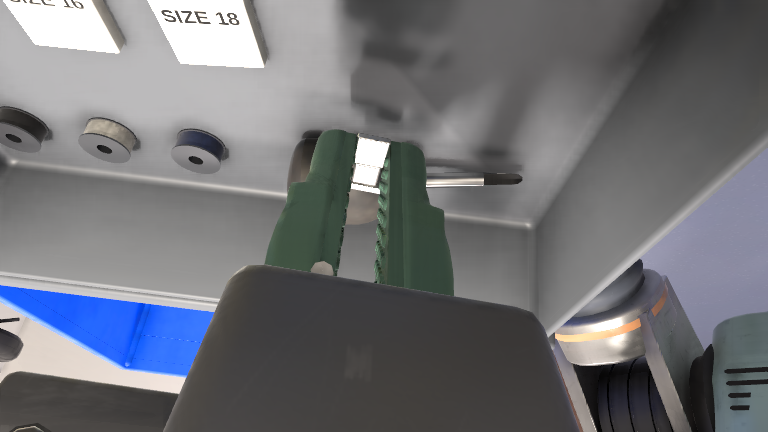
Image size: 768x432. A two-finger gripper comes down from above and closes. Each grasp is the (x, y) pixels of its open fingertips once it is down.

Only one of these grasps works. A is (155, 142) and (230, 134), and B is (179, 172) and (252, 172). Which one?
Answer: A

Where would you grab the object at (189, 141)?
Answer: [[160, 145], [240, 149]]

